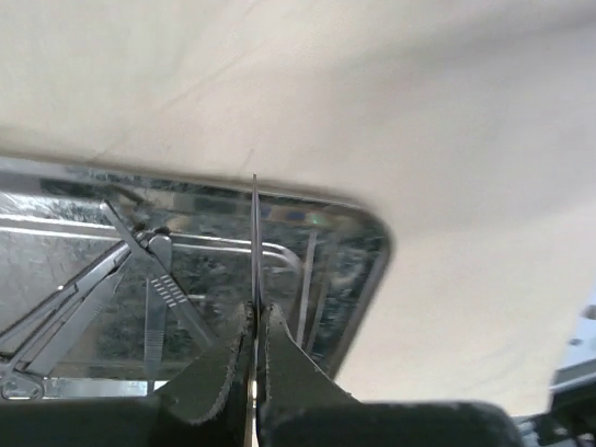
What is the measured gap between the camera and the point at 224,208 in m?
0.191

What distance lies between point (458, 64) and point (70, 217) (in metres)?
0.174

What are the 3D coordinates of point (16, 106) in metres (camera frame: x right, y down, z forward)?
(-0.102, -0.042, 0.151)

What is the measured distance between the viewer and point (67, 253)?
0.189 metres

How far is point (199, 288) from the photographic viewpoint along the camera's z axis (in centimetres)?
21.4

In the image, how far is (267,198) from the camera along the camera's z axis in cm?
19.1

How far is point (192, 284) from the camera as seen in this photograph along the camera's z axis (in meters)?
0.212

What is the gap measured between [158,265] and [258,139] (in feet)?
0.256

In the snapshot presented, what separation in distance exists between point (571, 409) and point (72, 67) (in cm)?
42.6

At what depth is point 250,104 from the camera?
0.168 m

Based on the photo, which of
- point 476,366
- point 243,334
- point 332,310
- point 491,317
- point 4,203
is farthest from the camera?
point 476,366

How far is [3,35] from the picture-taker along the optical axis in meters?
0.139

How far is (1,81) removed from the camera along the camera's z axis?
14.6 centimetres

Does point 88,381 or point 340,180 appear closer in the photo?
point 340,180

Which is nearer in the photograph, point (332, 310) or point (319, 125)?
point (319, 125)

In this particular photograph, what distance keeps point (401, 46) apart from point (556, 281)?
7.45 inches

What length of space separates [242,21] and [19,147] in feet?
0.319

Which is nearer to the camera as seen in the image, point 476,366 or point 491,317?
point 491,317

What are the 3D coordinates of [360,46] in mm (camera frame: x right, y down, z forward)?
(24, -67, 164)

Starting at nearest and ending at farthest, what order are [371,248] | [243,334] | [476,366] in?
1. [243,334]
2. [371,248]
3. [476,366]

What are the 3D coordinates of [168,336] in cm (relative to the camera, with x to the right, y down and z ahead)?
(-7.1, 6.2, 22.8)

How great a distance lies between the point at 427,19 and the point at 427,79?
2.3cm

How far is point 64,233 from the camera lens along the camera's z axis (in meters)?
0.183
